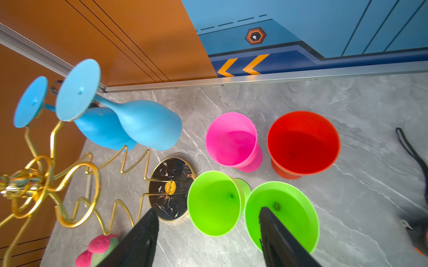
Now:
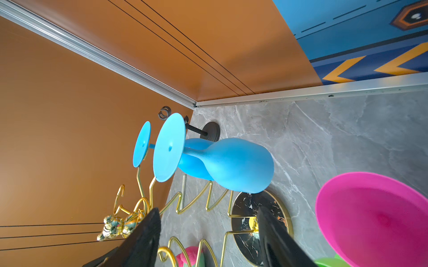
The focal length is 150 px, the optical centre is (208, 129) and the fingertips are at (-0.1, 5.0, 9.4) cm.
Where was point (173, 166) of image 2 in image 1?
[83, 106]
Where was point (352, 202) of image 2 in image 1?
[227, 140]
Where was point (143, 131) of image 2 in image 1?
[31, 90]
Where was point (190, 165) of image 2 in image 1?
[99, 131]
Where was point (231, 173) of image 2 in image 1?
[146, 127]
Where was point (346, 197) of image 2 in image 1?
[224, 138]
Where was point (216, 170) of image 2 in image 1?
[131, 122]
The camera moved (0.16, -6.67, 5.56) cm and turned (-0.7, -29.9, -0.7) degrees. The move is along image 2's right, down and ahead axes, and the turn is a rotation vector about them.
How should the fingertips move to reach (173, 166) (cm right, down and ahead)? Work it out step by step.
In image 1: (83, 106)
Lens distortion: small
Corrected for the turn = (83, 106) rotated by (0.7, 29.9, 0.7) degrees = (182, 109)
Parallax in y = 109 - 166 = -57 px
Pixels from centre = 109 - 129 = -20 px
Depth = (focal length * move down - pixels from centre * move ahead) / parallax = (150 * (-6.67) - (-20) * 5.56) / (-57) = (-1000.5 - (-111.2)) / (-57) = -889.3 / (-57) = 15.6 cm
Right of the camera: about -3.7 cm
Down from the camera: about 3.7 cm
Offset = (right, down, depth) - fingertips = (-3.7, 3.7, 15.6) - (-0.1, 5.0, 9.4) = (-3.6, -1.3, 6.2) cm
Would closing now pinch that exact spot? no
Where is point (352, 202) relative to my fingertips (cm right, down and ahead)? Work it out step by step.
In image 1: (227, 140)
Lens distortion: small
Corrected for the turn = (227, 140) rotated by (0.7, 29.9, 0.7) degrees = (321, 141)
Parallax in y = 141 - 202 = -61 px
Pixels from centre = 141 - 129 = 12 px
Depth = (focal length * move down - pixels from centre * move ahead) / parallax = (150 * (-6.67) - 12 * 5.56) / (-61) = (-1000.5 - 66.72) / (-61) = -1067.22 / (-61) = 17.5 cm
Right of the camera: about 16.8 cm
Down from the camera: about 8.0 cm
Offset = (right, down, depth) - fingertips = (16.8, 8.0, 17.5) - (-0.1, 5.0, 9.4) = (16.9, 3.0, 8.1) cm
Would closing now pinch that exact spot? no
